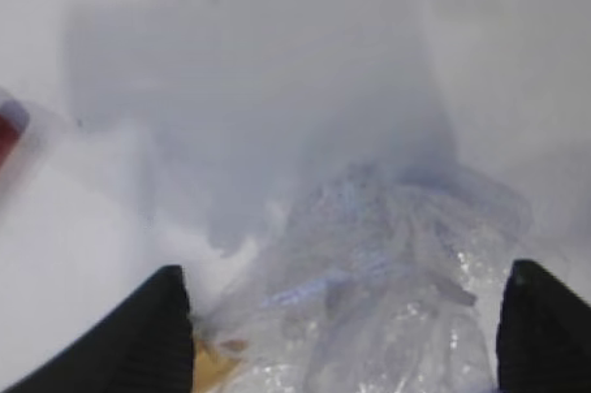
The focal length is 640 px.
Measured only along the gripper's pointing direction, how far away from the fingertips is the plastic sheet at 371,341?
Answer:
Around 2 centimetres
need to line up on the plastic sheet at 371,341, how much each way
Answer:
Right by 1 centimetre, down by 3 centimetres
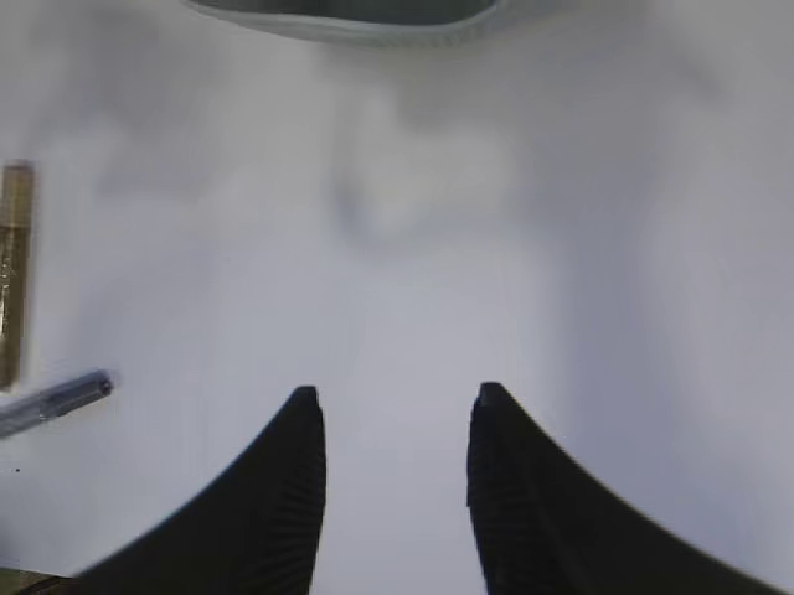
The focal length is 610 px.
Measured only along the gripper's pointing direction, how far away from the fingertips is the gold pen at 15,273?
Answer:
Around 22 centimetres
